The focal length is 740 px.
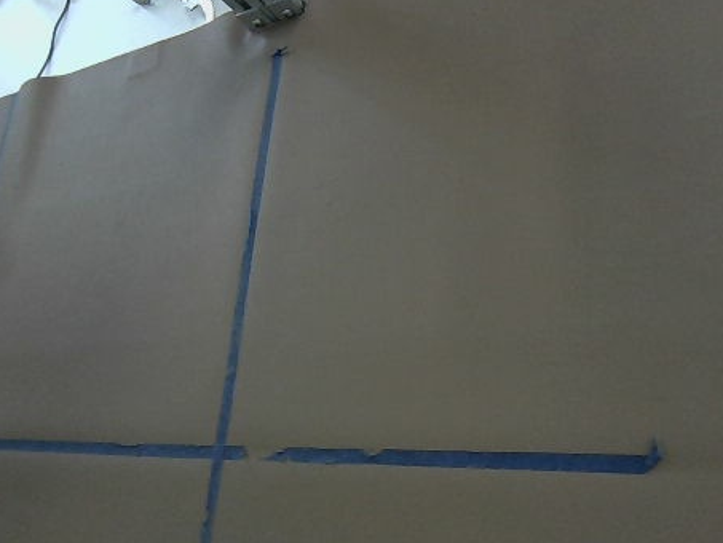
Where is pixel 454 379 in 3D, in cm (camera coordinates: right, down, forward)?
(5.8, 6.8, 45.8)

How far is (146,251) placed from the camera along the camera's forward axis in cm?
66.1

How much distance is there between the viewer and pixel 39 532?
0.617m

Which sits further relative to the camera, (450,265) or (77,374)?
(77,374)

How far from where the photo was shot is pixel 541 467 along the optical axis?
0.411 metres

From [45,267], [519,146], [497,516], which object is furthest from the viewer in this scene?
[45,267]

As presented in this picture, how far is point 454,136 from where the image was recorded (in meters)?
0.520

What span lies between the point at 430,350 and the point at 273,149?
23.8 cm

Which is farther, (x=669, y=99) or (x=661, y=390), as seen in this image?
(x=669, y=99)

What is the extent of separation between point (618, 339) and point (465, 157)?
170mm

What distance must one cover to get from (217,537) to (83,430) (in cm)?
18.0

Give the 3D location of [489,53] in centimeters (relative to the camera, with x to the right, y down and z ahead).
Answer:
(9.1, -15.6, 52.7)

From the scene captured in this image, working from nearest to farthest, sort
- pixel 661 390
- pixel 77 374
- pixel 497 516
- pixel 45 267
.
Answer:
pixel 661 390 < pixel 497 516 < pixel 77 374 < pixel 45 267

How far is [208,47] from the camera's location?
0.708 metres

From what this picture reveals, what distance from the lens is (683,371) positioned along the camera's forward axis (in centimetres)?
38.6

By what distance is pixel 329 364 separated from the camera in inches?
20.24

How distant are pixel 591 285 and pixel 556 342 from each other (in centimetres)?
4.0

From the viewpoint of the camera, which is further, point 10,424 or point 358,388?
point 10,424

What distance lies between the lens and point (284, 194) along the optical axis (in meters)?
0.593

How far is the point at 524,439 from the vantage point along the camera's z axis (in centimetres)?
42.1

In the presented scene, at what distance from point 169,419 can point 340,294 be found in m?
0.173

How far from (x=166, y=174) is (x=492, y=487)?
1.372 feet

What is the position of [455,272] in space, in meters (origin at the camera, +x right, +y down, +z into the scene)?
(0.062, 0.001, 0.483)
